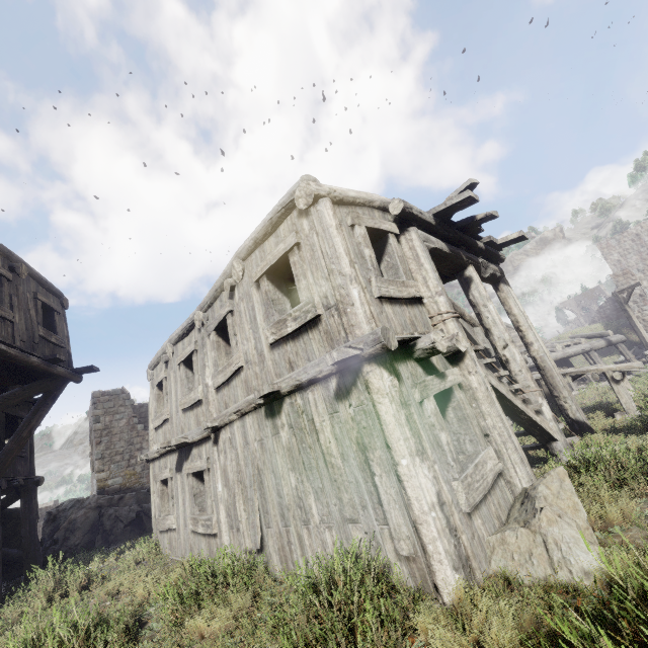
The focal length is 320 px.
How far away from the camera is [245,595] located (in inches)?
161

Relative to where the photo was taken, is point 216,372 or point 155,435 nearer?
point 216,372

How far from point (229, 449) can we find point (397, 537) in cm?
382

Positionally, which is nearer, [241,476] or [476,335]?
[241,476]

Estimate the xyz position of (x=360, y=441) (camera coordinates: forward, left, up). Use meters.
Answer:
(3.98, -0.45, -1.45)

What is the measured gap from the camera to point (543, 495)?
3.72 meters

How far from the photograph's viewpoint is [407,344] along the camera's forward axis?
4.64m

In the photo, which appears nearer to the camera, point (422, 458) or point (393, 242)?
point (422, 458)

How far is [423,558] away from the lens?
3330 millimetres

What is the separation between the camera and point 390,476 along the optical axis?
3627 millimetres

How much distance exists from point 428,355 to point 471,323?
8.50 meters

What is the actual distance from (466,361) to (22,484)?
14158 millimetres

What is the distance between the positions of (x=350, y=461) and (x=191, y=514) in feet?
17.9

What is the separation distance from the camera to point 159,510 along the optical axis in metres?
9.02

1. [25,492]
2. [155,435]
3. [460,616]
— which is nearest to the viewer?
[460,616]

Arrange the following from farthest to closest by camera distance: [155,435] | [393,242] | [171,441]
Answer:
[155,435] → [171,441] → [393,242]

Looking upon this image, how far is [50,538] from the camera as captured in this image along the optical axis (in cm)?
1330

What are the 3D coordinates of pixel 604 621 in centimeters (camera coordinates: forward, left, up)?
(213, -185, -196)

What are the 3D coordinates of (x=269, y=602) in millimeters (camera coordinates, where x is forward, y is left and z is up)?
(4219, 705, -3632)

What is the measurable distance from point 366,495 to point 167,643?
2.98 metres

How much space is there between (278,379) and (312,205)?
2783 mm

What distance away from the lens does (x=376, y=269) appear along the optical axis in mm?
4965

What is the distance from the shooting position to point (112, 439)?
1991cm
